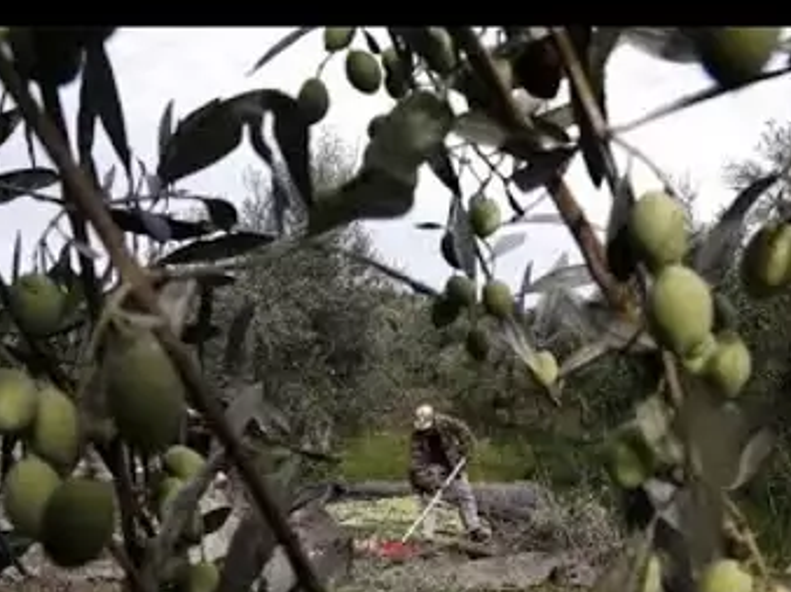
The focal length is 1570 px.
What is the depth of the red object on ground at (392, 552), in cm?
642.6
